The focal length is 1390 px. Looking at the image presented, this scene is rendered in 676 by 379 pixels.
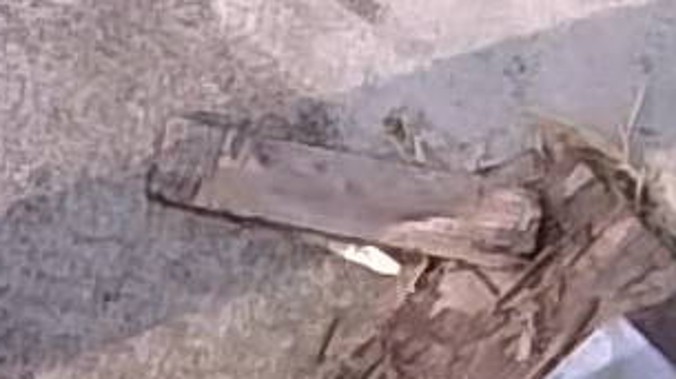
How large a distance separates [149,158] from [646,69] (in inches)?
13.56

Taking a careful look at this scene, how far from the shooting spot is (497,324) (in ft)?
2.960

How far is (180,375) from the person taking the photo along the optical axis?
91.8cm

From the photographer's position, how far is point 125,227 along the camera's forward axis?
942 mm

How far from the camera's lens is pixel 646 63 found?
954mm

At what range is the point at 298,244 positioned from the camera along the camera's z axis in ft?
3.044

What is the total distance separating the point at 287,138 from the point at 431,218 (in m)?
0.114

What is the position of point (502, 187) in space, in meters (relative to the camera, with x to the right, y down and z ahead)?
(0.109, -0.001, 0.923)

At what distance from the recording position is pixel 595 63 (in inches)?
37.54

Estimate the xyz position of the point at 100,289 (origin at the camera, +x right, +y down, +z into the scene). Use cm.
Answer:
(-15.9, 6.7, 93.7)

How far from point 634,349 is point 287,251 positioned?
23.7cm

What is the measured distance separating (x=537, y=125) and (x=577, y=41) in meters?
0.068

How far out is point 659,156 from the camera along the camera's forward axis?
3.082 ft

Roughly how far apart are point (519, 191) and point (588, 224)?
0.164 feet

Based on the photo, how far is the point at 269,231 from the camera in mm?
927

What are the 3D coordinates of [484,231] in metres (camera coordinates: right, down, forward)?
(0.096, 0.027, 0.910)

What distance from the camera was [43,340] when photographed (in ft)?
3.050

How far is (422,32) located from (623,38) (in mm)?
139
